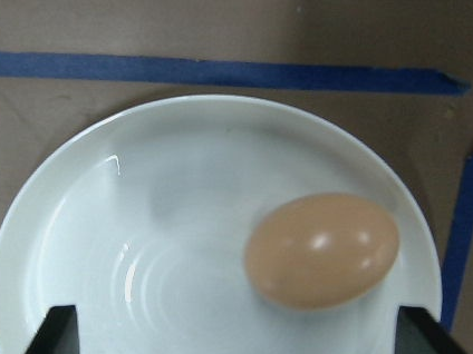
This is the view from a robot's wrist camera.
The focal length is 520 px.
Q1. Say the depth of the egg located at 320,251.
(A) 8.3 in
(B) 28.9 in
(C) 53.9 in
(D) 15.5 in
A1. A

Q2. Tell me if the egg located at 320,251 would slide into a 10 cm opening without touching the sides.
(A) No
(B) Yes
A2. B

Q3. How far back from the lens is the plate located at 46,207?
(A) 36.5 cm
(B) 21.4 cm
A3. B

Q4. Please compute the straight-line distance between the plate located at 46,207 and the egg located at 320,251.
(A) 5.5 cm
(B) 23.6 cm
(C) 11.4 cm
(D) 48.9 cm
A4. C

